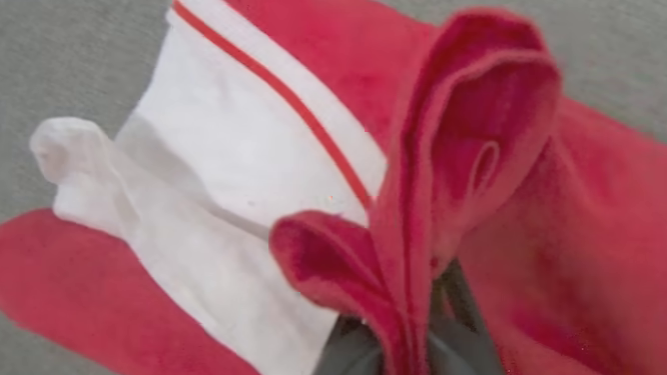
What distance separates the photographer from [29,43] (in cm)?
21.5

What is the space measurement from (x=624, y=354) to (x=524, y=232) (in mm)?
49

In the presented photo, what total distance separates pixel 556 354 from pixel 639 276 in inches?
1.39

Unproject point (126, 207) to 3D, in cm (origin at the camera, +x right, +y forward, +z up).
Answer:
(-6.0, 15.4, -0.6)

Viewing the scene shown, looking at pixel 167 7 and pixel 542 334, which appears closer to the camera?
pixel 542 334

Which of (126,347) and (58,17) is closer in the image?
(126,347)

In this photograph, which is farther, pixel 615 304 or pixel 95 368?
pixel 95 368

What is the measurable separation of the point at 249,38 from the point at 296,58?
1.8 centimetres

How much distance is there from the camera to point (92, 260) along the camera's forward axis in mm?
179

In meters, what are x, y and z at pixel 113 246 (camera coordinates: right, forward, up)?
(-0.074, 0.179, -0.020)

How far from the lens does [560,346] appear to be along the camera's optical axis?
15.2 cm

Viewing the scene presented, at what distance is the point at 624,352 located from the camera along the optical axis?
0.15 meters

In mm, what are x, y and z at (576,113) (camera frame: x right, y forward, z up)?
(81, 156, 25)

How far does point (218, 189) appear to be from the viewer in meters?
0.17

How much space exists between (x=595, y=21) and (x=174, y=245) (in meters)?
0.16

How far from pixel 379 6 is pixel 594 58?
0.08 m

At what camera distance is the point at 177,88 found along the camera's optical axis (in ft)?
0.59

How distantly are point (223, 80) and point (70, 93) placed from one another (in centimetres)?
7.2

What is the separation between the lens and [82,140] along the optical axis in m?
0.16

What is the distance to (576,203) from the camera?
148mm

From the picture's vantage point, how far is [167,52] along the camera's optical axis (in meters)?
0.18
